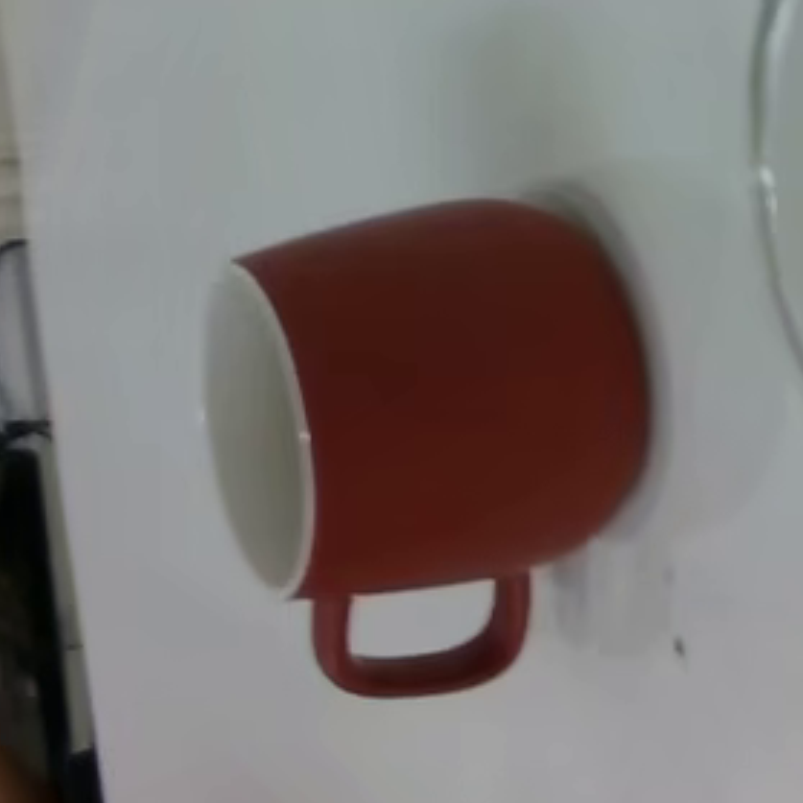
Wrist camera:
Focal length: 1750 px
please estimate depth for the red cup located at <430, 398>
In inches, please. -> 15.2 in
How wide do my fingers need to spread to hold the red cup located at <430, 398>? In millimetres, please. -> 108 mm
